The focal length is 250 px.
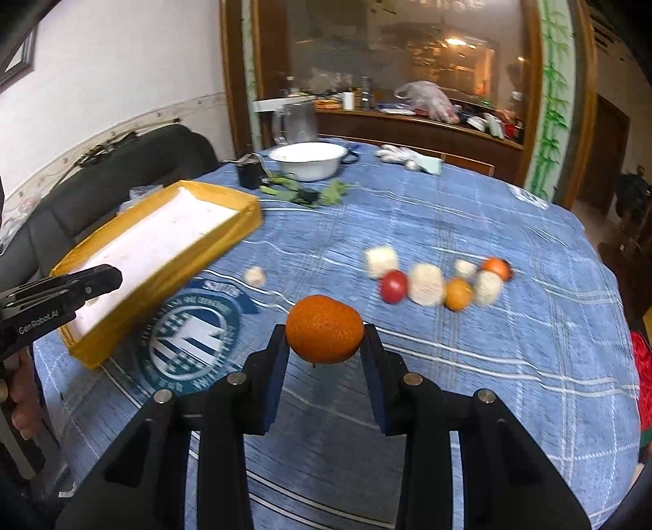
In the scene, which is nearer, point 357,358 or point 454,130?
point 357,358

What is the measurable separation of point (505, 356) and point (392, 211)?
26.0cm

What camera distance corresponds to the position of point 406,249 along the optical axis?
0.973 ft

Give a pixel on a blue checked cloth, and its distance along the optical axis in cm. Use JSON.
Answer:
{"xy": [509, 367], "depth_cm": 16.9}

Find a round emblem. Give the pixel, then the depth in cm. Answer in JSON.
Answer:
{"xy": [192, 347], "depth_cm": 20.2}

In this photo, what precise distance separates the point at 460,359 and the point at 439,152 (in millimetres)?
840

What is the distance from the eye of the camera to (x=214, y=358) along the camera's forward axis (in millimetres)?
195

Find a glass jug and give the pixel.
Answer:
(300, 122)

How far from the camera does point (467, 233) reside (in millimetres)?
323

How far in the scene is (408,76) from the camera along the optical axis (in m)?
0.773

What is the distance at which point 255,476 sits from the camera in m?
0.119

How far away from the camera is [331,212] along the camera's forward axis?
36.4 centimetres

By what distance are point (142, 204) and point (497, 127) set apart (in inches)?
40.62

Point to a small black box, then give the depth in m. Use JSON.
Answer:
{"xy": [250, 174], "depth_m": 0.435}

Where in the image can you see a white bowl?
[310,159]

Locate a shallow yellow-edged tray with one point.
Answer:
[163,261]

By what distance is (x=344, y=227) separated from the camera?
32.7cm

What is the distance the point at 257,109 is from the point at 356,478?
4.352ft

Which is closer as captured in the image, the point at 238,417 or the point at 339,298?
the point at 238,417

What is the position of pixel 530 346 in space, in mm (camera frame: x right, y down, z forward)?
(211, 78, 180)

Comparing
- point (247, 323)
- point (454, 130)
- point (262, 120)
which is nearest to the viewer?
point (247, 323)

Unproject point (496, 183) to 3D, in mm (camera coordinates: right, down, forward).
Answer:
(421, -208, 475)

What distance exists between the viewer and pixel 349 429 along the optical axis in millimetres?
151
